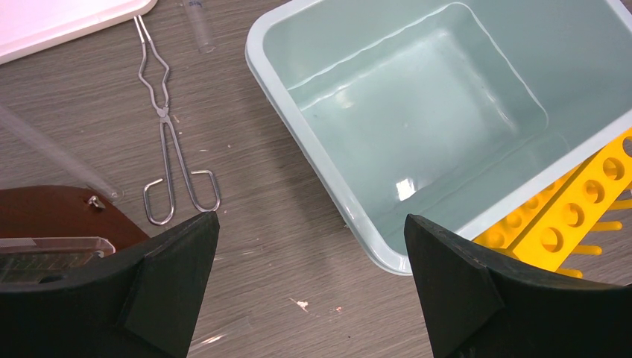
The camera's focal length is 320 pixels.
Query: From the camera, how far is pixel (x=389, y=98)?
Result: 15.1 in.
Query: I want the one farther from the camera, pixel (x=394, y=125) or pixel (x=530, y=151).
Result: Pixel (x=394, y=125).
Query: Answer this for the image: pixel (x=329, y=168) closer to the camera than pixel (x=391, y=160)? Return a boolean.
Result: True
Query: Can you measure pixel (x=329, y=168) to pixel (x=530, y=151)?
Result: 8.6 in.
